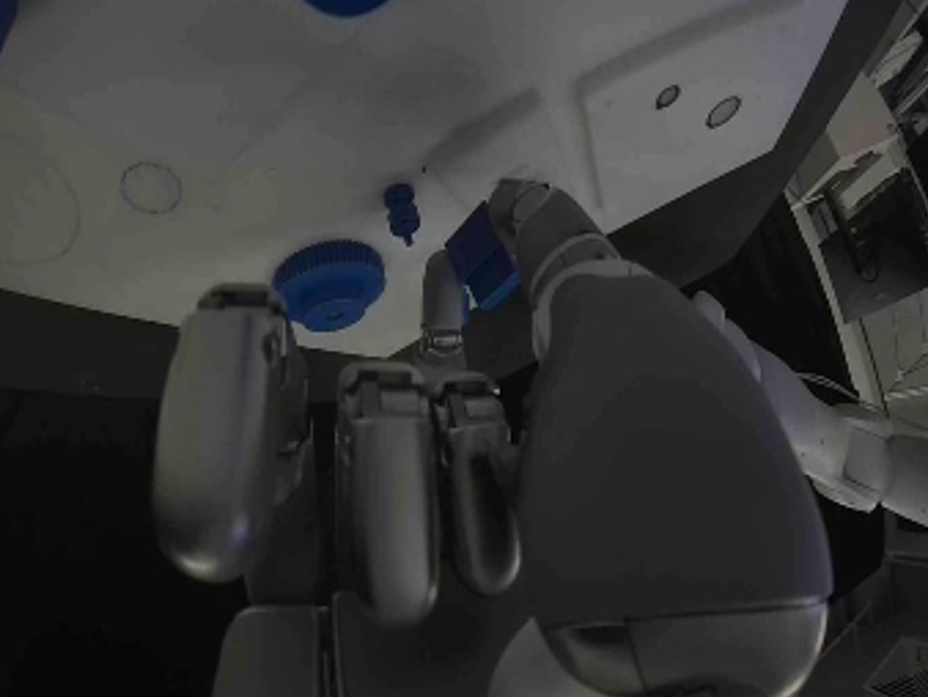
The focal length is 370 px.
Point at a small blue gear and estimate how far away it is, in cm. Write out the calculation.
Location: (330, 284)
Edges: (329, 242), (329, 330)
Span in the image = 330 - 242 = 88 px
True span ~ 4.3 cm
Distance from the camera = focal length * true span / span in the image = 370 * 4.3 / 88 = 18.1 cm
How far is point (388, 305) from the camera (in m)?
0.253
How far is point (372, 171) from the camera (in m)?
0.138
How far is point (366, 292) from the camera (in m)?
0.191
